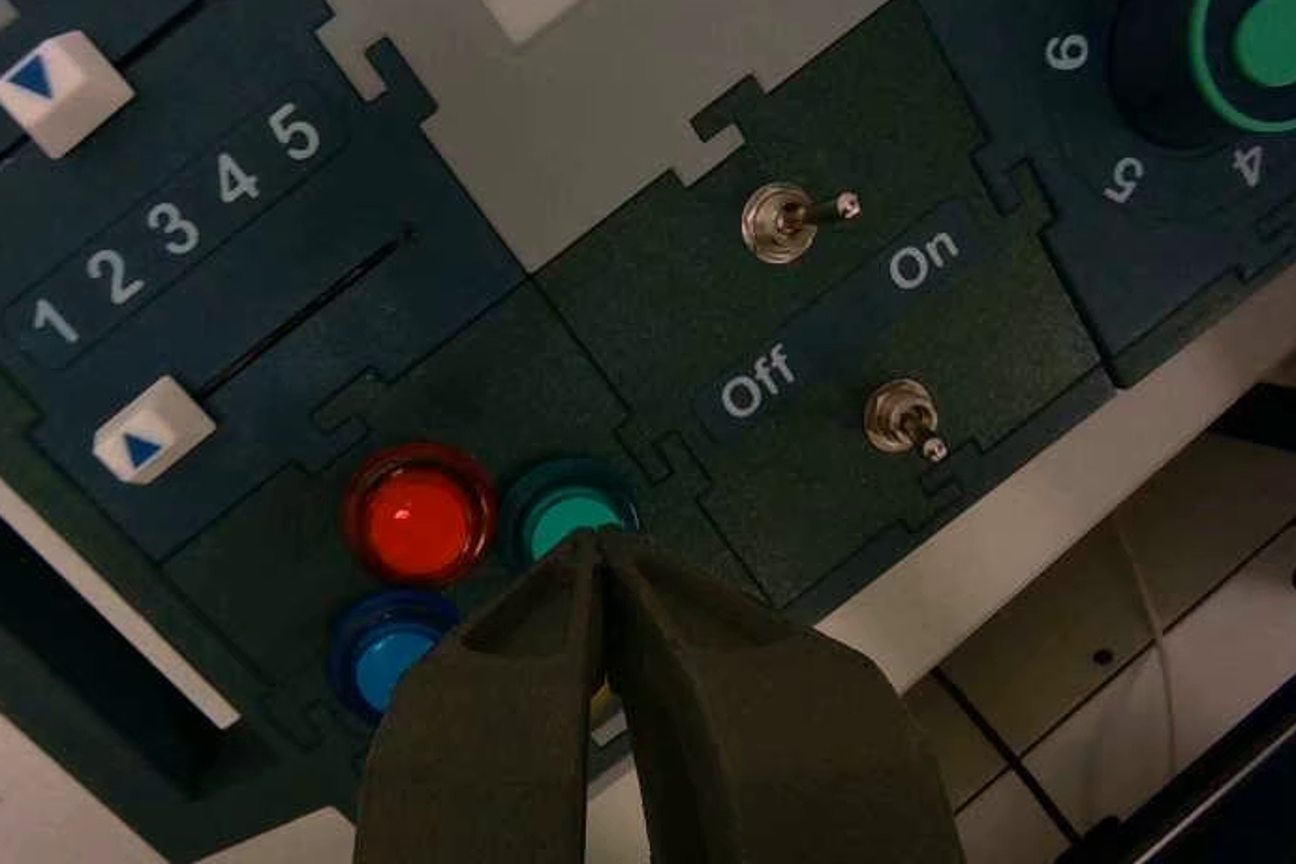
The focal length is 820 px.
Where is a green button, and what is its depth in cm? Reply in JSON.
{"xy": [577, 508], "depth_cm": 17.3}
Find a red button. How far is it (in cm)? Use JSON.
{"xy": [421, 502], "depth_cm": 16.6}
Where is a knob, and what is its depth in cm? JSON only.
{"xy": [1229, 36], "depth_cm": 15.7}
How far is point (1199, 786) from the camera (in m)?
0.307
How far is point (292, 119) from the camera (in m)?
0.155
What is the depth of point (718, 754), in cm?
7.2
